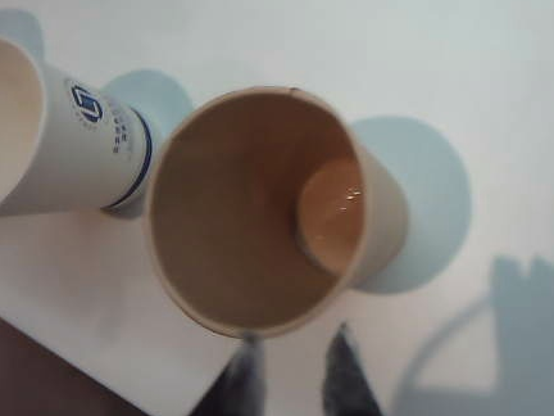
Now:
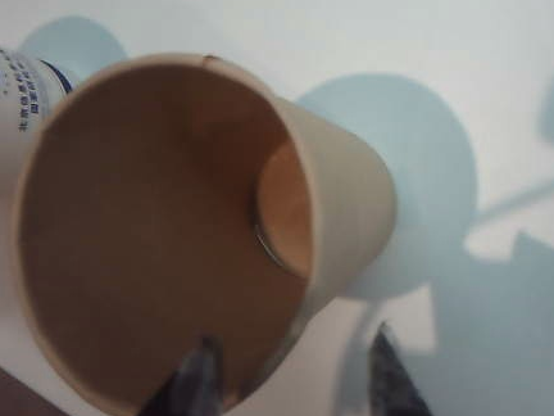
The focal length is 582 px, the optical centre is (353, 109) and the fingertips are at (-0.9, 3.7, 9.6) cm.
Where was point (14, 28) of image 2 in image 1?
[97, 77]
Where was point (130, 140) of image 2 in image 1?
[222, 151]
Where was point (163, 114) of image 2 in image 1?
[246, 132]
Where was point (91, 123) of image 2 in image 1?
[202, 135]
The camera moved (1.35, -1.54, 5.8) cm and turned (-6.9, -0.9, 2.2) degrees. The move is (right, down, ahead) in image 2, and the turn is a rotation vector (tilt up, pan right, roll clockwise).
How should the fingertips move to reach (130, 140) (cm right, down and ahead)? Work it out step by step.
In image 1: (222, 151)
Lens distortion: small
With the camera's turn undone = (222, 151) rotated by (6.9, 0.9, -2.2) degrees = (232, 86)
Parallax in x = 232 − 130 = 102 px
Pixels from centre = 232 − 353 = -121 px
Depth = (focal length × move right − pixels from centre × move ahead) / parallax = (582 × 1.35 − (-121) × 5.8) / 102 = (785.7 − (-701.8)) / 102 = 1487.5 / 102 = 14.6 cm
Right of the camera = (x − centre x) × depth / focal length = (130 − 353) × 14.6 / 582 = -5.6 cm
Down from the camera = (y − centre y) × depth / focal length = (140 − 109) × 14.6 / 582 = 0.8 cm
Offset = (right, down, depth) − fingertips = (-5.6, 0.8, 14.6) − (-0.9, 3.7, 9.6) = (-4.7, -2.9, 5.0) cm
Is that point where the fingertips would close? no
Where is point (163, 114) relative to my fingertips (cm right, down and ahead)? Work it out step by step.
In image 1: (246, 132)
Lens distortion: small
With the camera's turn undone = (246, 132) rotated by (6.9, 0.9, -2.2) degrees = (255, 66)
Parallax in x = 255 − 163 = 92 px
Pixels from centre = 255 − 353 = -98 px
Depth = (focal length × move right − pixels from centre × move ahead) / parallax = (582 × 1.35 − (-98) × 5.8) / 92 = (785.7 − (-568.4)) / 92 = 1354.1 / 92 = 14.7 cm
Right of the camera = (x − centre x) × depth / focal length = (163 − 353) × 14.7 / 582 = -4.8 cm
Down from the camera = (y − centre y) × depth / focal length = (114 − 109) × 14.7 / 582 = 0.1 cm
Offset = (right, down, depth) − fingertips = (-4.8, 0.1, 14.7) − (-0.9, 3.7, 9.6) = (-3.9, -3.6, 5.1) cm
Is that point where the fingertips would close? no
